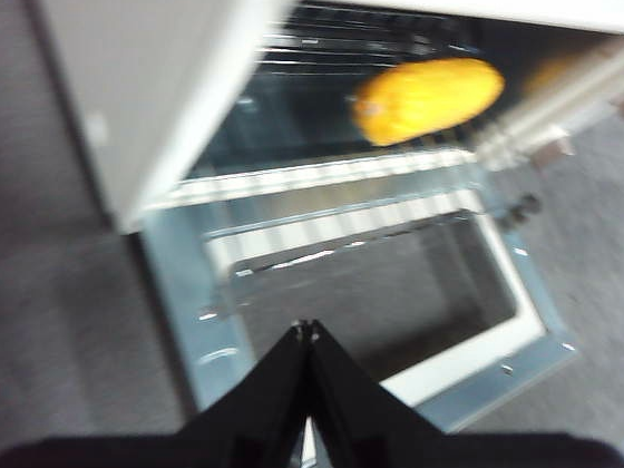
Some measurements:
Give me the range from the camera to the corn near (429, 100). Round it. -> about 31 cm
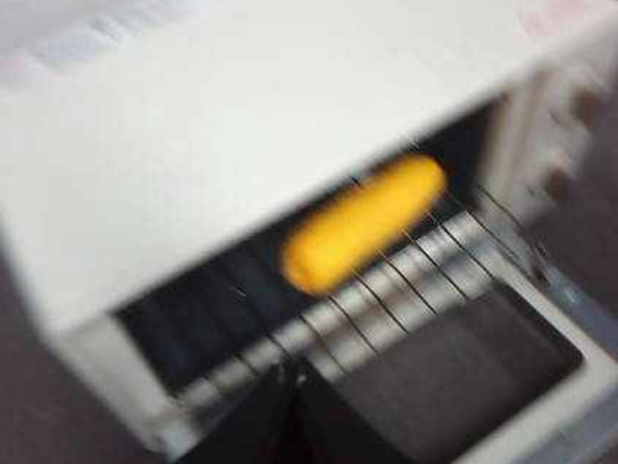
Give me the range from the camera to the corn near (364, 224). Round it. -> about 37 cm
